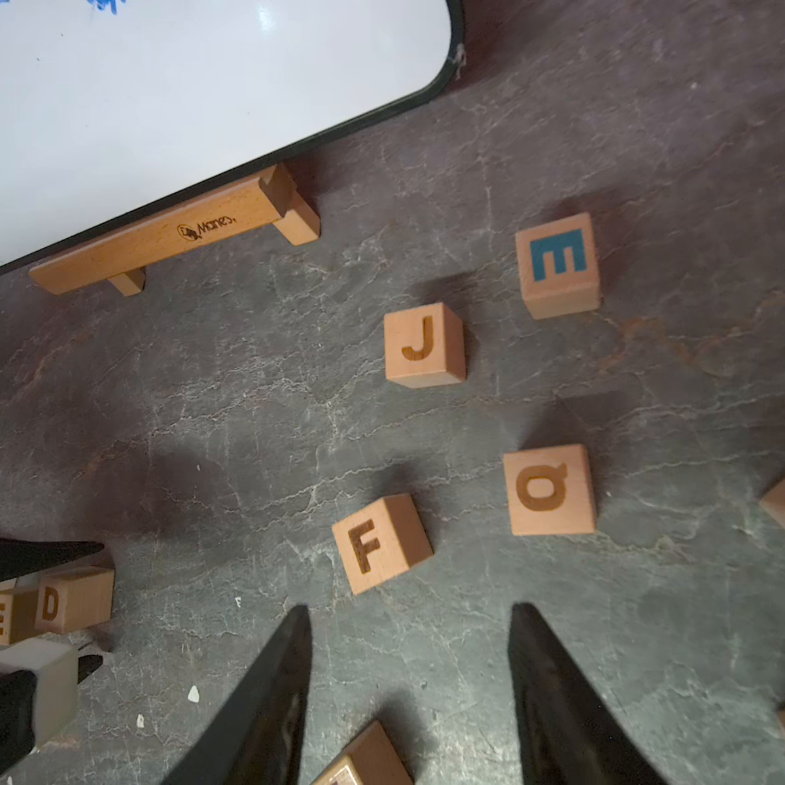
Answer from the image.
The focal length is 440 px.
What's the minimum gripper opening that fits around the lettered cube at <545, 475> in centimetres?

roughly 3.0 cm

